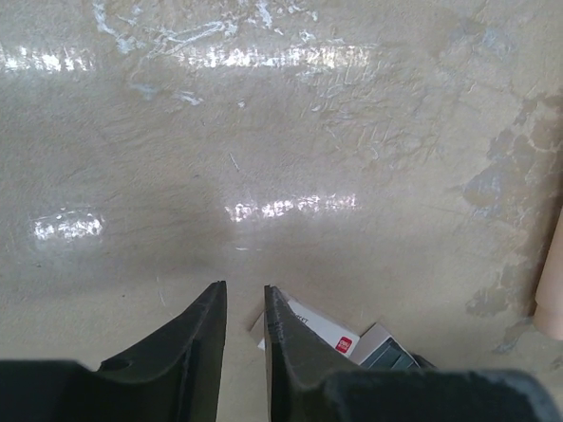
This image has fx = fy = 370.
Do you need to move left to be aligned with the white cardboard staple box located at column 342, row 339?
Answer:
No
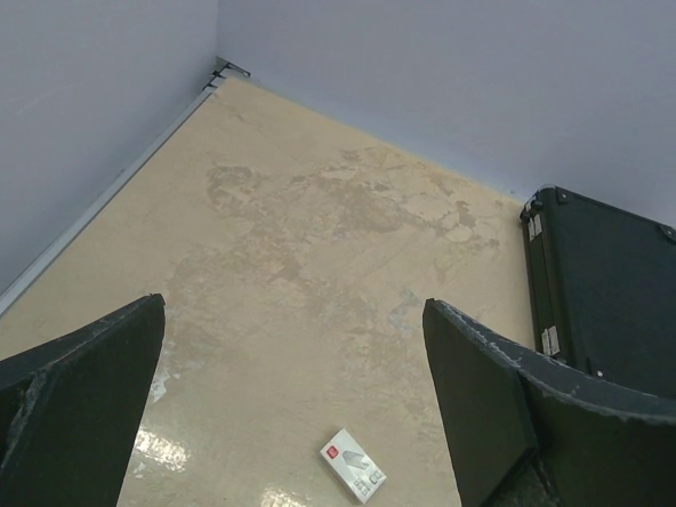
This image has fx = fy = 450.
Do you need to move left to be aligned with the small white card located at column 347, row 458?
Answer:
No
